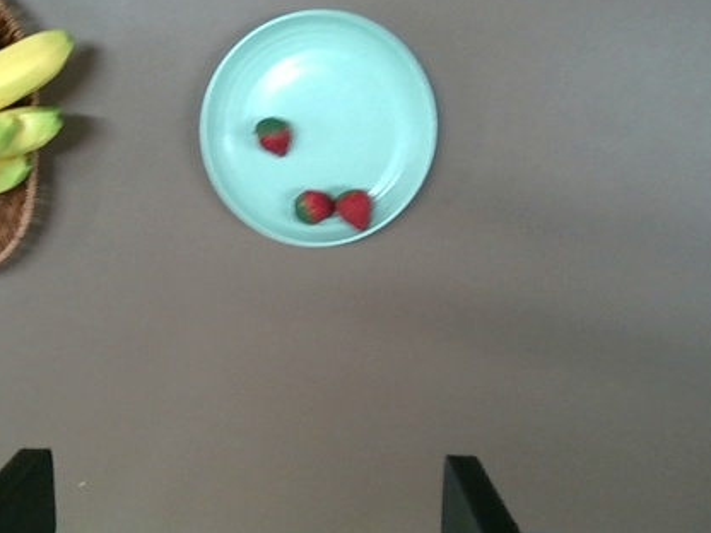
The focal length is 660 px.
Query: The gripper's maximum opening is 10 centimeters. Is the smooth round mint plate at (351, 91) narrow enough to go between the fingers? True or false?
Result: False
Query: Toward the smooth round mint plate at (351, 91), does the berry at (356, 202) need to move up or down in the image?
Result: Up
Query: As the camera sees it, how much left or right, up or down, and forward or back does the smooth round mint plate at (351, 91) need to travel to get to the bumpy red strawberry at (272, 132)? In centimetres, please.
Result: Left by 6.7 centimeters, down by 3.8 centimeters, back by 1.4 centimeters
